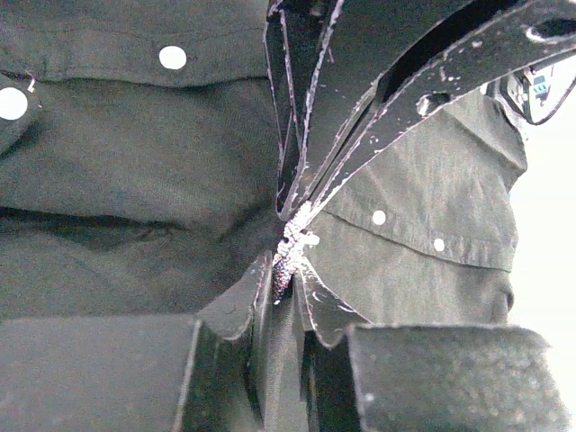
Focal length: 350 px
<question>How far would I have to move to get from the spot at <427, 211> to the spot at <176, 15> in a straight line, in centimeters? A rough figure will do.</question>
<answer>27 centimeters</answer>
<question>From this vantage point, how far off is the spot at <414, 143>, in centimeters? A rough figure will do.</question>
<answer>35 centimeters</answer>
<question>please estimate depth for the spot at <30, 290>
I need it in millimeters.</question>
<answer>144 millimeters</answer>
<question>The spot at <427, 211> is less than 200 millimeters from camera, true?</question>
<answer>no</answer>
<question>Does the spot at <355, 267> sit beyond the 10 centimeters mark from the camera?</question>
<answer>yes</answer>
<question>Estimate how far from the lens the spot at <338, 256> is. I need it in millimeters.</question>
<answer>277 millimeters</answer>
